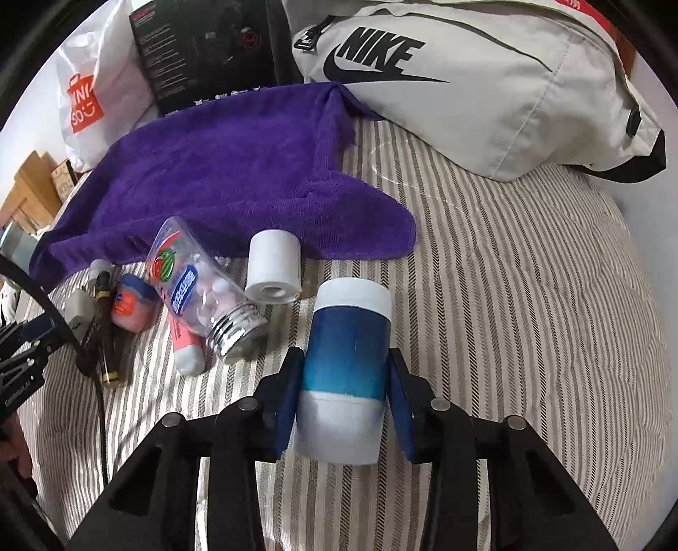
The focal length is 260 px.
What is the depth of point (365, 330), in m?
0.095
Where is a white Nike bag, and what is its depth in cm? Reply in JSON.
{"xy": [462, 79], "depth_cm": 12.9}
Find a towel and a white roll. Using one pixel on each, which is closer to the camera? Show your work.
Towel: pixel (241, 165), depth ≈ 19.7 cm
White roll: pixel (274, 266), depth ≈ 12.4 cm
Depths: 12.4 < 19.7
Closer to the camera: white roll
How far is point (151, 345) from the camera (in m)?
0.130
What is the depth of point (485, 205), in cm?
17.4
